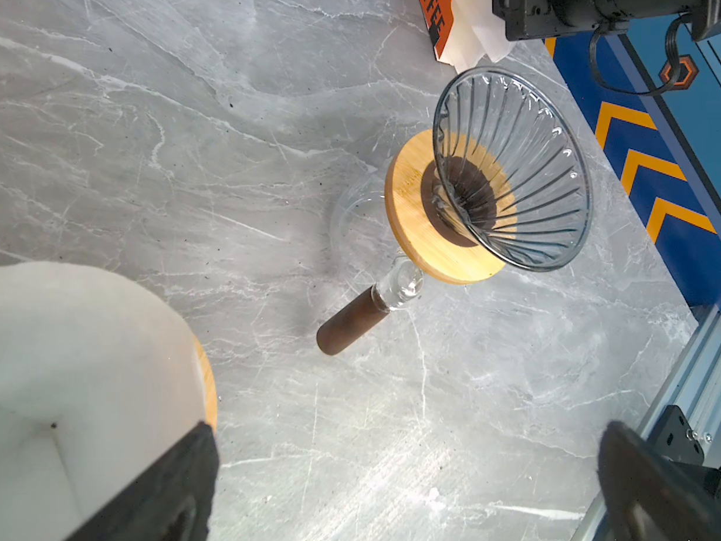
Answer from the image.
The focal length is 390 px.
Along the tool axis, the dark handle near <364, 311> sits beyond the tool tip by 139 mm.
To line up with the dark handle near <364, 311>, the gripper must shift left.
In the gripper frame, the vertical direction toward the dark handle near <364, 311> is down.
